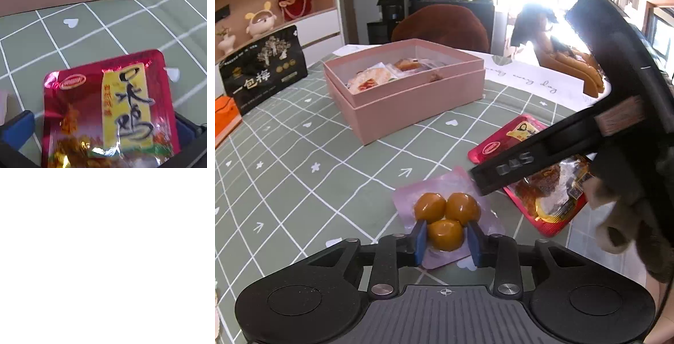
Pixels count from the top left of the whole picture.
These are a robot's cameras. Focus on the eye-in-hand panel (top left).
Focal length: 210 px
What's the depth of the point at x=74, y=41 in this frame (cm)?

about 19.5 cm

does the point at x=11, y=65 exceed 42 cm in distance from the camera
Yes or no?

no

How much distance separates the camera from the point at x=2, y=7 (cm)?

about 20.4 cm

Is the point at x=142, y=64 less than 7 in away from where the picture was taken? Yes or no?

yes

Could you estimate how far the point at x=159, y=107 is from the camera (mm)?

about 118 mm

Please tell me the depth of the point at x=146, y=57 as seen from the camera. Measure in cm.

about 13.3 cm

